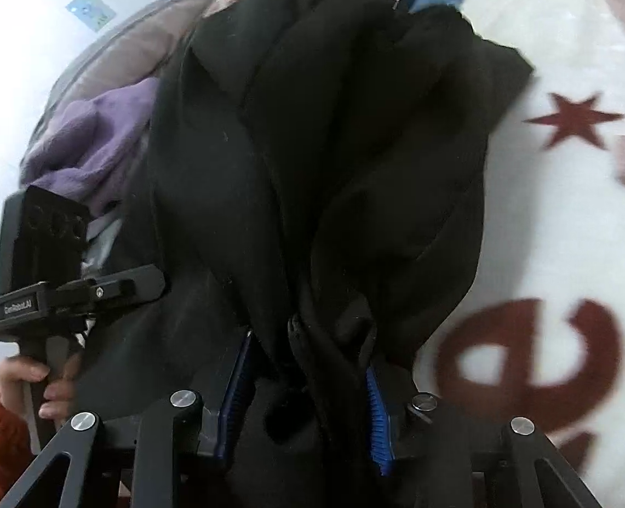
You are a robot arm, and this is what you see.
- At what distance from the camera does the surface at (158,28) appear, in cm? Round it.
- It's roughly 63 cm from the lens.
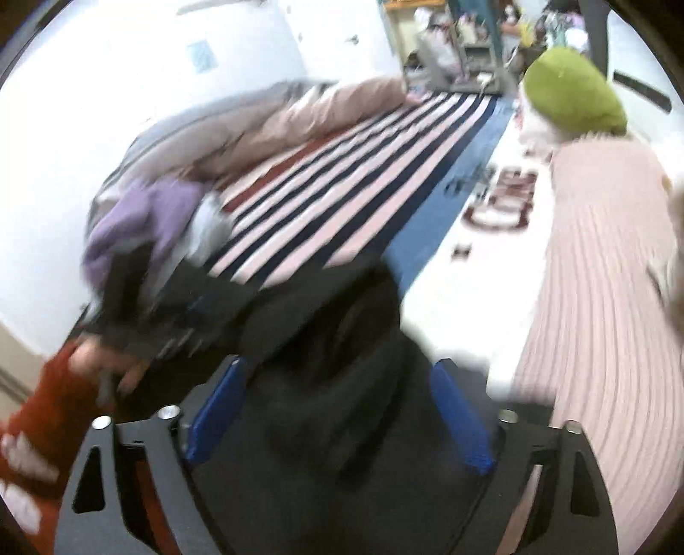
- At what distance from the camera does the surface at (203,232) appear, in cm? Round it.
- It's roughly 47 cm from the lens.
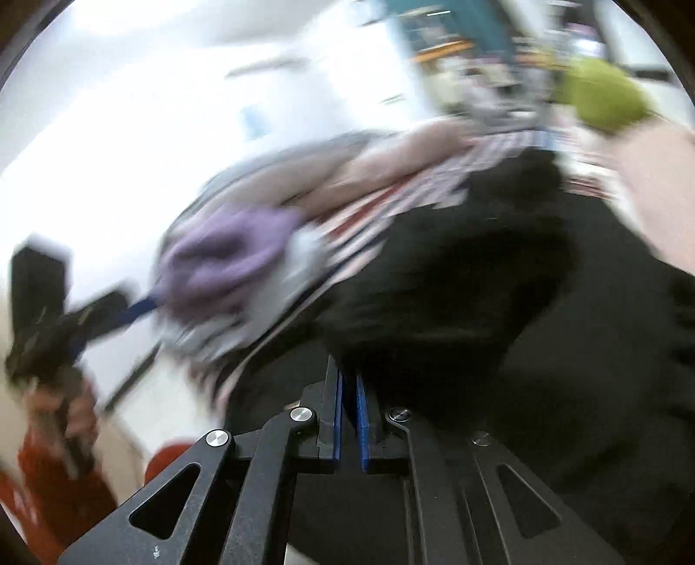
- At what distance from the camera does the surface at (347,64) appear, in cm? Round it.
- It's roughly 256 cm from the lens.
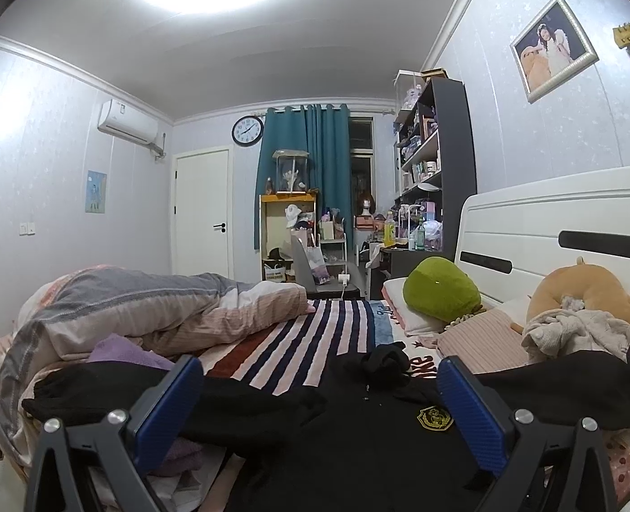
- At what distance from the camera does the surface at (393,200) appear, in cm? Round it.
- It's roughly 328 cm from the lens.
